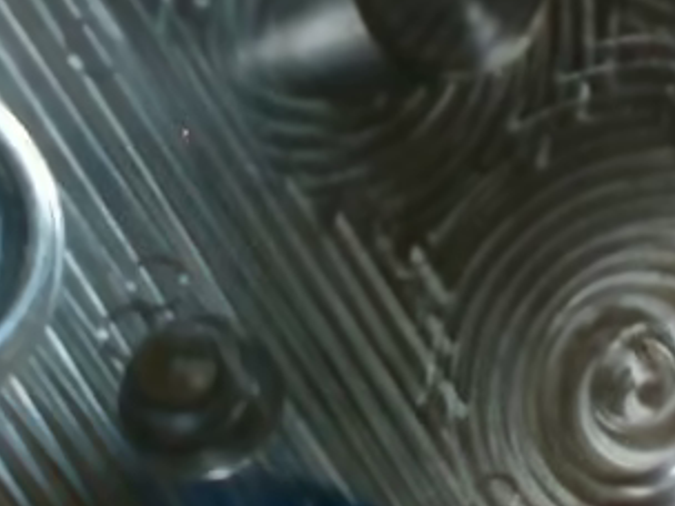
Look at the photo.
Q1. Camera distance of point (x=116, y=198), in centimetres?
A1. roughly 14.4 centimetres

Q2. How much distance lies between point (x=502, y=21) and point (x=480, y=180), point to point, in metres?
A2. roughly 0.046 metres

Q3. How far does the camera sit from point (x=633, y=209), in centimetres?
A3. roughly 15.9 centimetres

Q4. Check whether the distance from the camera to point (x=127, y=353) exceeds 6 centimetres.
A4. yep

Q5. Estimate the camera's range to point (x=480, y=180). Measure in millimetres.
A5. roughly 154 millimetres

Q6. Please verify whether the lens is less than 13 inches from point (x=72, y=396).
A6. yep

